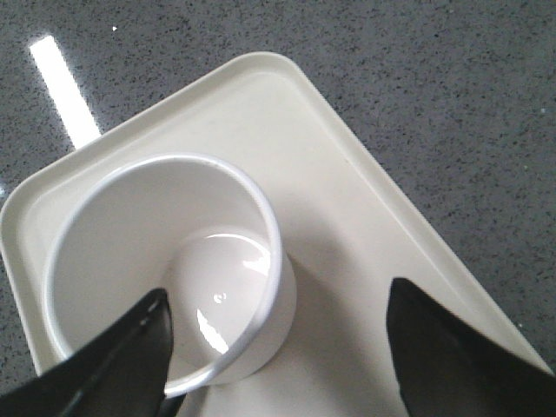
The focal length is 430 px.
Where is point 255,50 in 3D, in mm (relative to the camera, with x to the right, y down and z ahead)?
(-14, -108, 314)

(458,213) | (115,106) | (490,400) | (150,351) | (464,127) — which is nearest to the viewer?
(490,400)

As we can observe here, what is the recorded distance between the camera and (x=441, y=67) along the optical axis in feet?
0.93

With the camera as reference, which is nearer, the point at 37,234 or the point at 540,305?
the point at 540,305

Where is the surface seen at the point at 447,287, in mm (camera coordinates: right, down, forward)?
(90, 47, 226)

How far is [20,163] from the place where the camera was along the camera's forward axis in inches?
12.10

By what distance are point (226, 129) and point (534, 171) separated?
7.43 inches

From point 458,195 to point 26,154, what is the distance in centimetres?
29.2

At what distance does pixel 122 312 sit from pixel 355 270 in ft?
0.41

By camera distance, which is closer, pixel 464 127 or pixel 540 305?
pixel 540 305

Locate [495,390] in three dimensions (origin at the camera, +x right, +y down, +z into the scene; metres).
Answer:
(0.034, 0.030, 0.066)

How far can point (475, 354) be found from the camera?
0.08 meters

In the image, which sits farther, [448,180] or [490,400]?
[448,180]

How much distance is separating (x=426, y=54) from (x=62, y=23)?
0.29 m

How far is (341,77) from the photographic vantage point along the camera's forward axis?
293 millimetres

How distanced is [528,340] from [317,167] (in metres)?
0.14

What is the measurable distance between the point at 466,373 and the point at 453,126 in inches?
8.68

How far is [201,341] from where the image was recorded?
0.23 m

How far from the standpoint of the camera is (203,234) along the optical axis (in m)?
0.26

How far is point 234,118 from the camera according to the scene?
0.29m

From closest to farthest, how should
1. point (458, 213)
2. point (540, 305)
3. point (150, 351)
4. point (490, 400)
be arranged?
point (490, 400), point (150, 351), point (540, 305), point (458, 213)

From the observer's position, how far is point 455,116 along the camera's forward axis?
26.8 cm

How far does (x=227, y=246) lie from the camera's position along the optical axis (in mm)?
256
